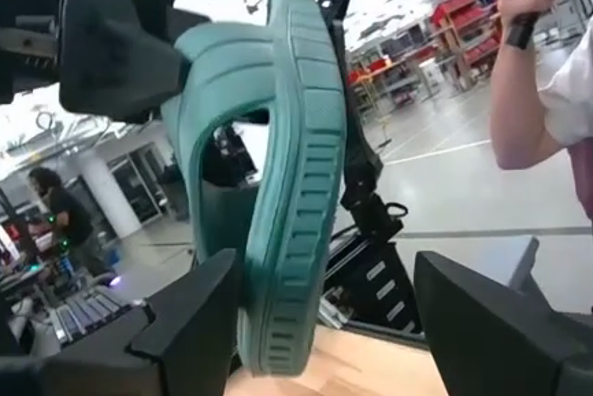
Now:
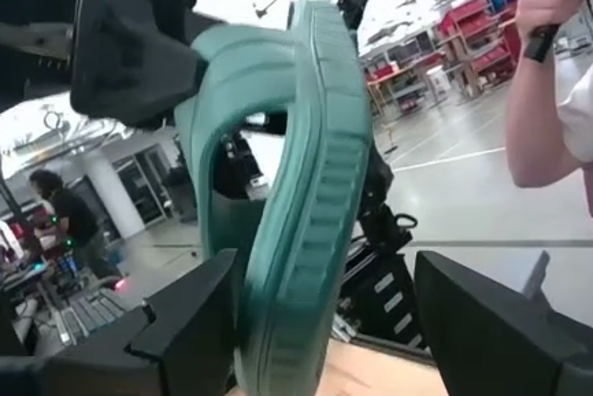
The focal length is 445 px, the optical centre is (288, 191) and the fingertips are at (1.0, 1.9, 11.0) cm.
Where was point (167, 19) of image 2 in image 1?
[150, 18]
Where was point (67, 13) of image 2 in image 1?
[52, 7]
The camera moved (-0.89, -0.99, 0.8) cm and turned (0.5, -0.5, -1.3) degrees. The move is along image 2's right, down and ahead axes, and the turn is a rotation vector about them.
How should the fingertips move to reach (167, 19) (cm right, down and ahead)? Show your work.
In image 1: (150, 18)
Lens distortion: too large to triangulate
Depth by eye ≈ 24.0 cm
Right of the camera = (x - centre x) · depth / focal length = (167 - 288) · 24.0 / 445 = -6.5 cm
Down from the camera = (y - centre y) · depth / focal length = (19 - 191) · 24.0 / 445 = -9.3 cm
Offset = (right, down, depth) - fingertips = (-6.5, -9.3, 24.0) - (1.0, 1.9, 11.0) = (-7.5, -11.2, 13.0) cm
Between the fingers? no
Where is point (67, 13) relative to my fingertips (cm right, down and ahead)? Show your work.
In image 1: (52, 7)
Lens distortion: small
Corrected for the turn = (52, 7) rotated by (-0.5, 0.5, 1.3) degrees = (62, 7)
Parallax in y = 7 - 13 = -6 px, too small to triangulate
Depth by eye ≈ 20.6 cm
Right of the camera ≈ -10.4 cm
Down from the camera ≈ -8.3 cm
Offset = (right, down, depth) - fingertips = (-10.4, -8.3, 20.6) - (1.0, 1.9, 11.0) = (-11.4, -10.2, 9.6) cm
Between the fingers? no
